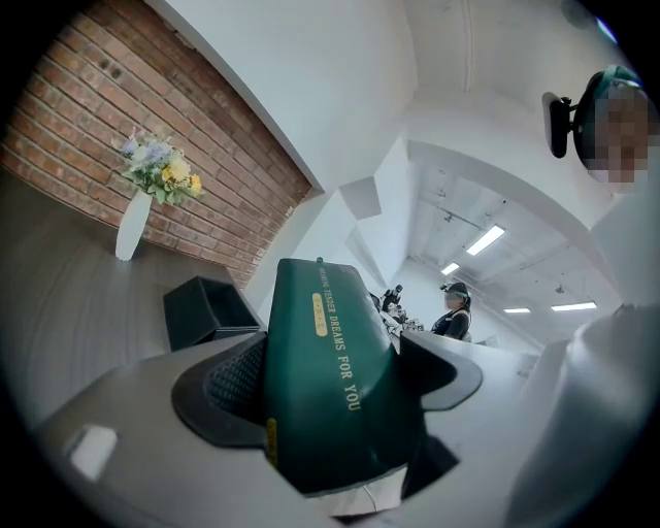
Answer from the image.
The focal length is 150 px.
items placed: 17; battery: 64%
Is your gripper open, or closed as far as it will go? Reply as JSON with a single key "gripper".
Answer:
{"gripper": "open"}
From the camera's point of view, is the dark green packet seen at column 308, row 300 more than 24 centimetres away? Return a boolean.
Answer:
False
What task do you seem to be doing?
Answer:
I seem to be picking up or moving a green package with my gripper.
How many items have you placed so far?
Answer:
I have placed 17 items so far.
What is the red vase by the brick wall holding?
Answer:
The vase by the brick wall is white, not red, and it holds a bunch of flowers.
